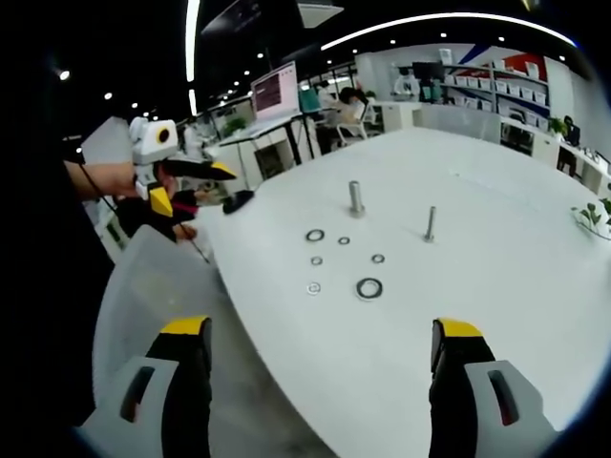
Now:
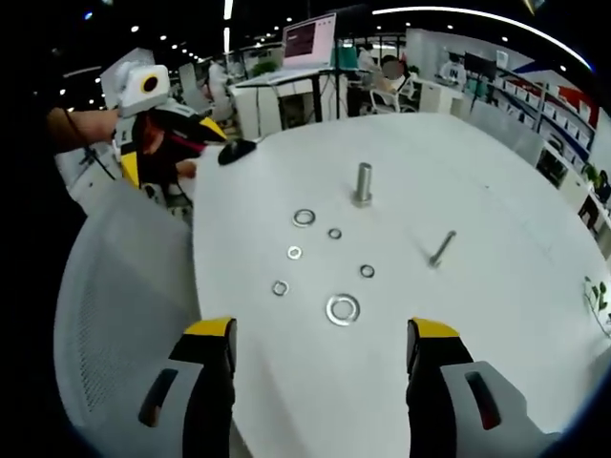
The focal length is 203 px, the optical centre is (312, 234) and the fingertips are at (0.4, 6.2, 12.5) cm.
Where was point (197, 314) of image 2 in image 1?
[245, 336]
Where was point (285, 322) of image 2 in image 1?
[325, 312]
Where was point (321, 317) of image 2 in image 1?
[352, 299]
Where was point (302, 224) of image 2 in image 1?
[315, 241]
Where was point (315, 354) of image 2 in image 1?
[356, 328]
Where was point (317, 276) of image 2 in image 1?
[340, 272]
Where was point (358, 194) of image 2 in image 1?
[353, 207]
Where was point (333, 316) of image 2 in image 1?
[362, 296]
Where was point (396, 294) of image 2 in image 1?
[406, 268]
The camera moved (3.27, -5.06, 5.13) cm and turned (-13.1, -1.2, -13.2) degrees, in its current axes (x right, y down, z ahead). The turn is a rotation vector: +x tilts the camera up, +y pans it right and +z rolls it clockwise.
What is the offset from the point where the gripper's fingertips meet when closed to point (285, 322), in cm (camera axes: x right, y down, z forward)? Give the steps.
In image 1: (325, 312)
Lens distortion: small
Without the rotation = (325, 312) rotated by (13.1, 1.2, 13.2) degrees = (316, 264)
Disparity in y = 264 - 322 = -58 px
Pixels from centre = 264 - 234 = 30 px
Depth = (focal length * move down - pixels from centre * move ahead) / disparity = (203 * (-5.06) - 30 * 5.13) / (-58) = (-1027.18 - 153.9) / (-58) = -1181.08 / (-58) = 20.4 cm
Right of the camera: about -2.9 cm
Down from the camera: about 9.6 cm
Offset = (right, down, depth) - fingertips = (-2.9, 9.6, 20.4) - (0.4, 6.2, 12.5) = (-3.3, 3.4, 7.9) cm
Would the fingertips close on that exact spot? no
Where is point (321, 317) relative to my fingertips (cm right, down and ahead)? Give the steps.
In image 1: (352, 299)
Lens distortion: small
Without the rotation = (352, 299) rotated by (13.1, 1.2, 13.2) degrees = (344, 258)
Disparity in y = 258 - 317 = -59 px
Pixels from centre = 258 - 234 = 24 px
Depth = (focal length * move down - pixels from centre * move ahead) / disparity = (203 * (-5.06) - 24 * 5.13) / (-59) = (-1027.18 - 123.12) / (-59) = -1150.3 / (-59) = 19.5 cm
Right of the camera: about 0.8 cm
Down from the camera: about 8.5 cm
Offset = (right, down, depth) - fingertips = (0.8, 8.5, 19.5) - (0.4, 6.2, 12.5) = (0.4, 2.3, 7.0) cm
Would the fingertips close on that exact spot? no
